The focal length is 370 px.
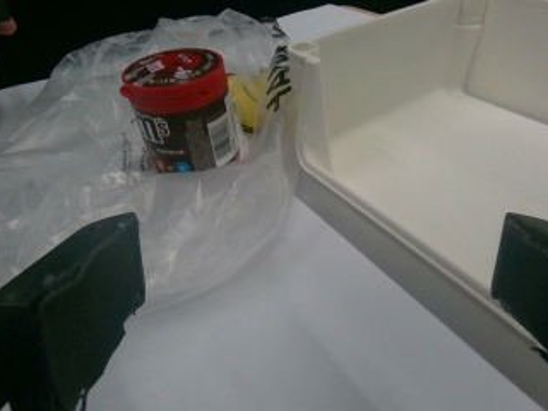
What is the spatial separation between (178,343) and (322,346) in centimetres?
6.7

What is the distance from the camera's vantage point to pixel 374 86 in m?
0.283

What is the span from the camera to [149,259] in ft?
0.587

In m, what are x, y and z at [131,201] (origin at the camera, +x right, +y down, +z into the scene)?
(-0.077, -0.002, 0.203)

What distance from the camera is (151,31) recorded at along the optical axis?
0.404 m

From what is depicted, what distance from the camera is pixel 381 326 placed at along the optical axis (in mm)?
175

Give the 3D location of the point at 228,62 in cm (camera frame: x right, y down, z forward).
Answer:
(-4.5, -14.4, 37.5)

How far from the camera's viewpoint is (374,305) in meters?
0.183

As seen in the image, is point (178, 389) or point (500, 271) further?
point (178, 389)

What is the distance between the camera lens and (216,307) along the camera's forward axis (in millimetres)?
189

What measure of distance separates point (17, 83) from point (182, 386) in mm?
456

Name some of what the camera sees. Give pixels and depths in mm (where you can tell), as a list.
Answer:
- red lid (177, 76): 221 mm
- white bin (480, 154): 261 mm
- crumpled clear plastic bag (35, 206)

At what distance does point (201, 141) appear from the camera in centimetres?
24.0

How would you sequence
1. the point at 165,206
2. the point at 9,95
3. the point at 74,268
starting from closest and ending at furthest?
the point at 74,268 → the point at 165,206 → the point at 9,95

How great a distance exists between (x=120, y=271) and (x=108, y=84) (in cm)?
25.5

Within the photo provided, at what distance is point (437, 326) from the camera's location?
0.173 metres

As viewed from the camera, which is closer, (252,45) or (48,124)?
(48,124)

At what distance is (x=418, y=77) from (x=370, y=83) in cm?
5.7
